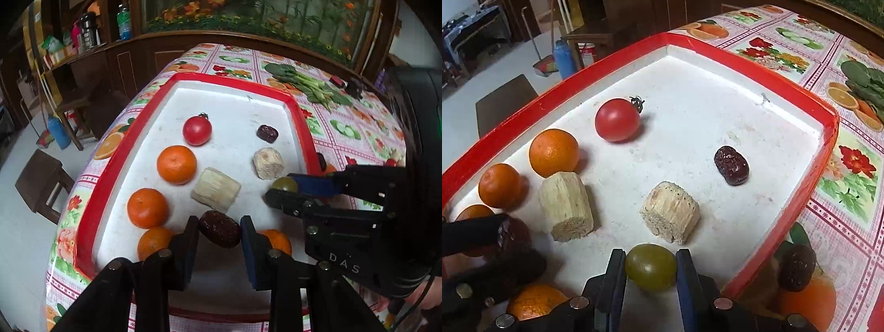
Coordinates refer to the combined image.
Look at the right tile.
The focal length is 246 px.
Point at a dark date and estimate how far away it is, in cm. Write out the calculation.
Position in the image: (731, 165)
Edge pixels: (719, 148), (744, 183)
Span in the image = sqrt((744 - 719)^2 + (183 - 148)^2) = 43 px
Real span ≈ 2.7 cm
Depth = focal length * real span / span in the image = 246 * 2.7 / 43 = 15.4 cm
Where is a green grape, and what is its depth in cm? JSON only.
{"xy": [650, 266], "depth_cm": 10.8}
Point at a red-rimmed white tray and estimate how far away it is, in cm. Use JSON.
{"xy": [824, 149], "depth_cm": 13.5}
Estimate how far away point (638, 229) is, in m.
0.144
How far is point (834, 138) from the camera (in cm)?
13.2
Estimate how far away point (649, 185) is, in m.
0.160
